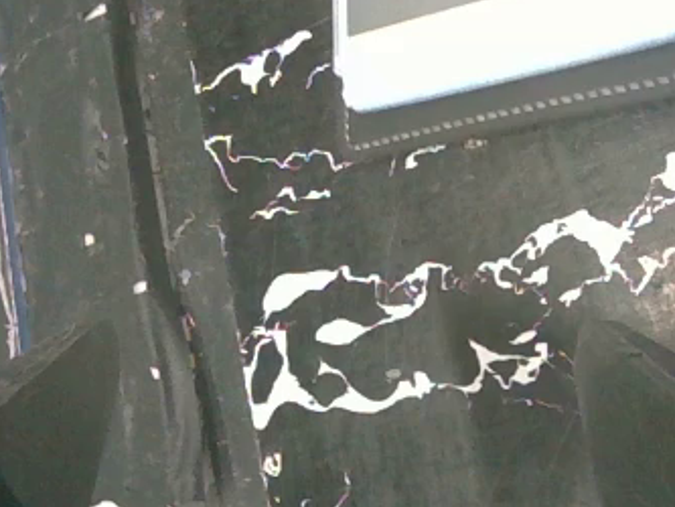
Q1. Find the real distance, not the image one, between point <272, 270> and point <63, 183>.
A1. The segment joining point <272, 270> and point <63, 183> has a length of 101 mm.

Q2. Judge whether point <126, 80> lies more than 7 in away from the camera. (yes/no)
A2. Yes.

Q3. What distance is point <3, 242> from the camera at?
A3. Point <3, 242> sits 317 mm from the camera.

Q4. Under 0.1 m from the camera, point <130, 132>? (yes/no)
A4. No.

